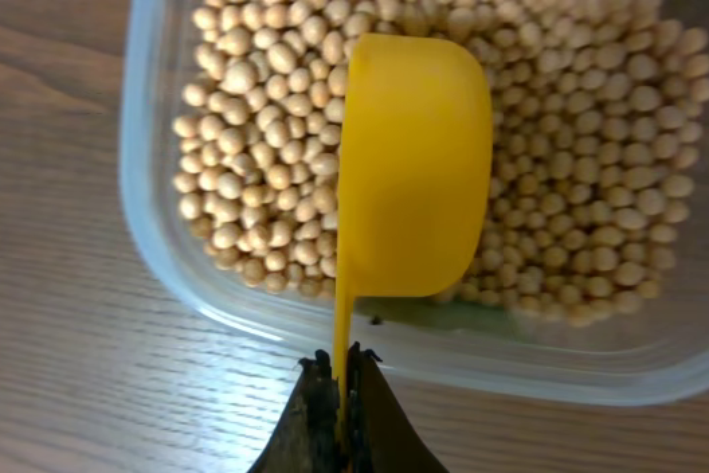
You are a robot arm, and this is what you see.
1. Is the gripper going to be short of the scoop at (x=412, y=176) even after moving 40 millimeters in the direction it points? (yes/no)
no
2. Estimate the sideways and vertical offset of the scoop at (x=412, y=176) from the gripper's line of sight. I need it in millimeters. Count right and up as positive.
19, 44
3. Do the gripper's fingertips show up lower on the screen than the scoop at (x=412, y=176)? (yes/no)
yes
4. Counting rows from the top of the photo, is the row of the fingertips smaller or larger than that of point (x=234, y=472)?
smaller
